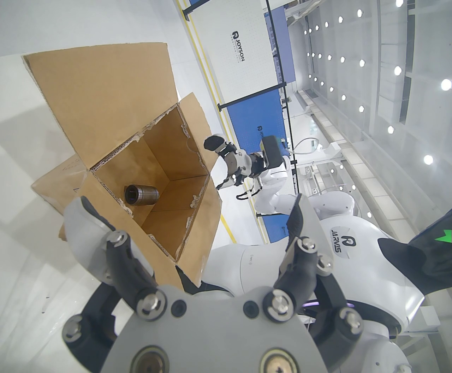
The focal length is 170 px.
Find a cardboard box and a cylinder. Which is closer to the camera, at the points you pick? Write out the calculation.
Cardboard box: pixel (112, 99), depth ~ 21.6 cm
Cylinder: pixel (135, 194), depth ~ 41.5 cm
Comparison: 21.6 < 41.5
Closer to the camera: cardboard box
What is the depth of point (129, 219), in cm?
24.2
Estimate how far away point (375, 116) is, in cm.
466.9
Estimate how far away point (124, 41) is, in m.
1.228
